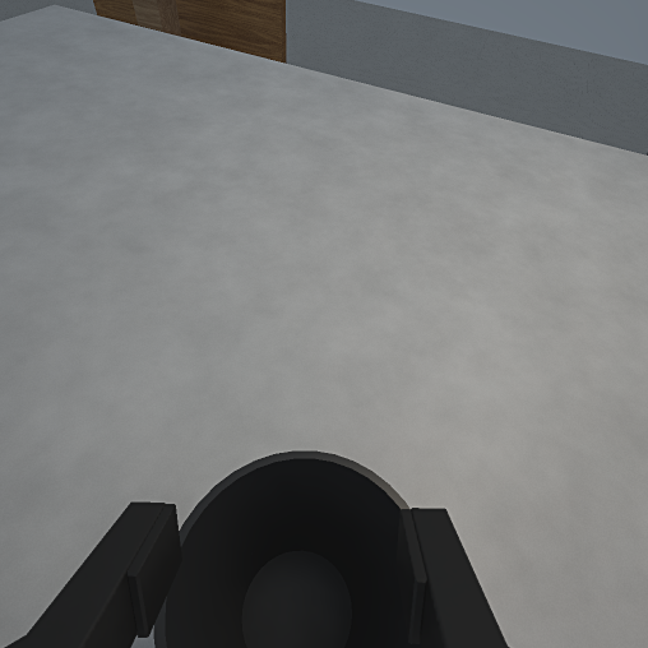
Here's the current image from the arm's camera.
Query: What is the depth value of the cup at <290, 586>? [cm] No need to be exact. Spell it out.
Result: twenty-one centimetres
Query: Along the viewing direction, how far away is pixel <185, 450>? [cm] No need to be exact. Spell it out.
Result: twenty-five centimetres
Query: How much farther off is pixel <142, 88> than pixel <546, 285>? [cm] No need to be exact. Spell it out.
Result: nineteen centimetres
